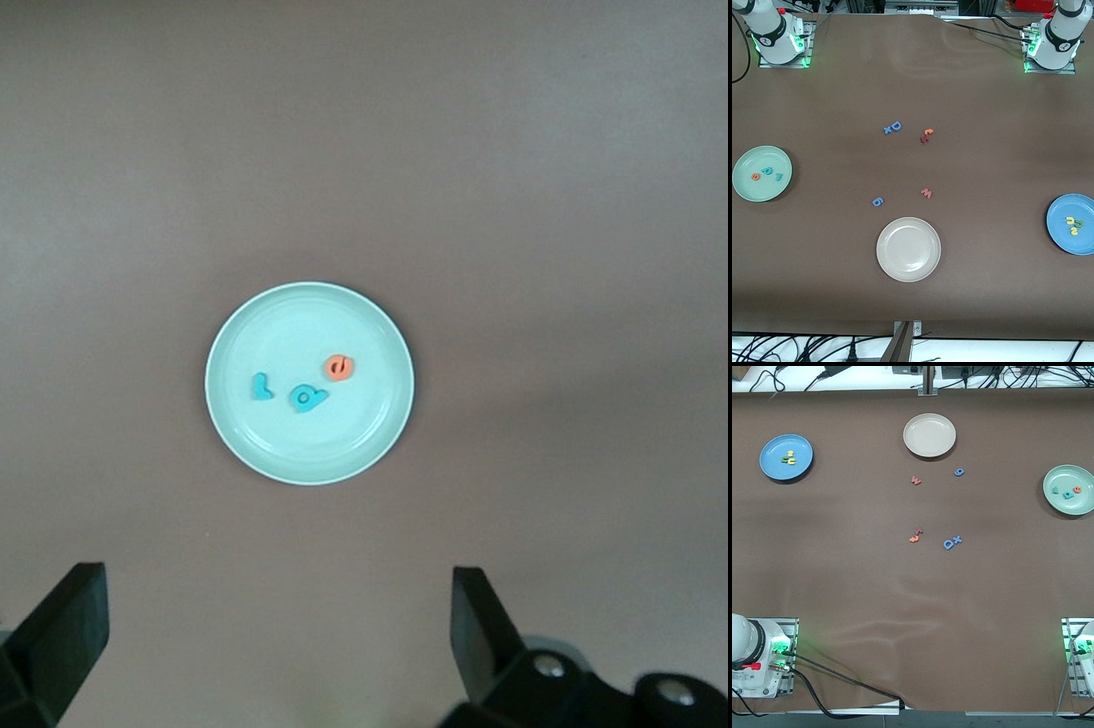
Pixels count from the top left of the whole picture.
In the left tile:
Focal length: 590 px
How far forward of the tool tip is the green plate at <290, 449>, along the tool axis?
42.4 cm along the approach axis.
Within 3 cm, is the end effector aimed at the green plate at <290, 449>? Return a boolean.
False
